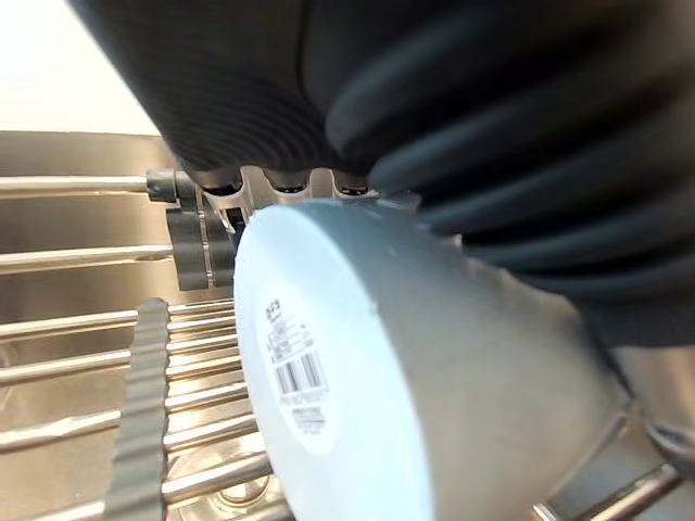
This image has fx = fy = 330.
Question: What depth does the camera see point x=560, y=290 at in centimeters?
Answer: about 6.1 centimetres

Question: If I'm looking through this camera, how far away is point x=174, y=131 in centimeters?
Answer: about 7.9 centimetres

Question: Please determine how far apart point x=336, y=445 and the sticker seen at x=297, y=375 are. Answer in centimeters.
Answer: about 1.6 centimetres

